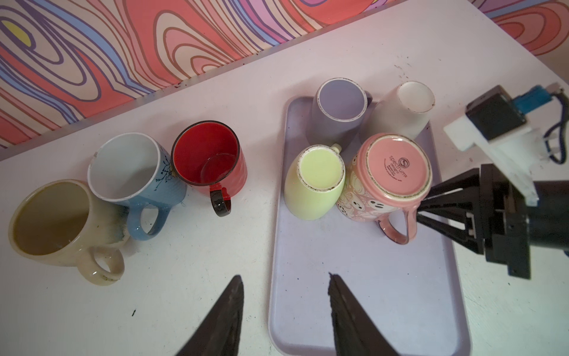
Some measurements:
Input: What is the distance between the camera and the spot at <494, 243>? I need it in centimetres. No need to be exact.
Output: 18 cm
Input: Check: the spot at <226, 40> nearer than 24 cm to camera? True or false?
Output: false
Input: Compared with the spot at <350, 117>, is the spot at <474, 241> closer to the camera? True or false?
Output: true
